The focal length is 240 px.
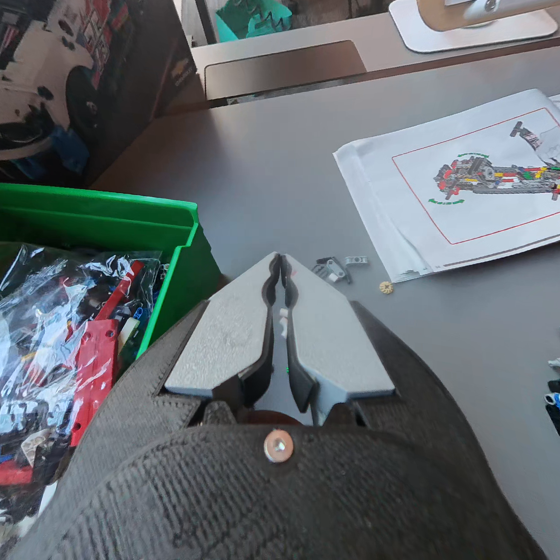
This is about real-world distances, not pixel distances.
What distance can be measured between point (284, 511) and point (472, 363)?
0.24 metres

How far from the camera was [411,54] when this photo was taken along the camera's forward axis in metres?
0.38

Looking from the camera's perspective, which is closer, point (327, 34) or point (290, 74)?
point (290, 74)

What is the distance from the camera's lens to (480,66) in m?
0.35

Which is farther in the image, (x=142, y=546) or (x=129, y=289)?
(x=129, y=289)

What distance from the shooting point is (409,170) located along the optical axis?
285 mm

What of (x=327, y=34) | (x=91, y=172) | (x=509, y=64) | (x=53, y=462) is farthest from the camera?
(x=327, y=34)

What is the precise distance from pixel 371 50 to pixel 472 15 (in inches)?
5.57

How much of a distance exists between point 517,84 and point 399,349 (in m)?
0.48

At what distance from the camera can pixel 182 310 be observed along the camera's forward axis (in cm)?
18.0

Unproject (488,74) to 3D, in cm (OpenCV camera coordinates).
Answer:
(29.8, -29.5, 34.3)

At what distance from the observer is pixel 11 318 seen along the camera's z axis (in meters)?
0.20

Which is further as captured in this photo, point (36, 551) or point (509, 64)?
point (509, 64)

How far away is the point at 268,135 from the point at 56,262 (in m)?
0.29

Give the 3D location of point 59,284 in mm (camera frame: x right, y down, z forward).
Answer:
(-197, 4, 216)

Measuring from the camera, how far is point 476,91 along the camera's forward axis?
13.08 inches

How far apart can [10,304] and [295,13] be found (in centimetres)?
248.0

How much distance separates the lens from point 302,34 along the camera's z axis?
1.392 ft

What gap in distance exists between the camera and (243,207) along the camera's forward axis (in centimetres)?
29.4

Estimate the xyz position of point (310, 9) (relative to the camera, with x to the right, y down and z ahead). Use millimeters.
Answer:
(220, -1952, 1731)

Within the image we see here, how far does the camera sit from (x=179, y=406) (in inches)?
2.40

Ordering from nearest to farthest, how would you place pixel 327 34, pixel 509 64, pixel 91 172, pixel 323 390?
pixel 323 390, pixel 91 172, pixel 509 64, pixel 327 34

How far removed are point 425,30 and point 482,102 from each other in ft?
0.60
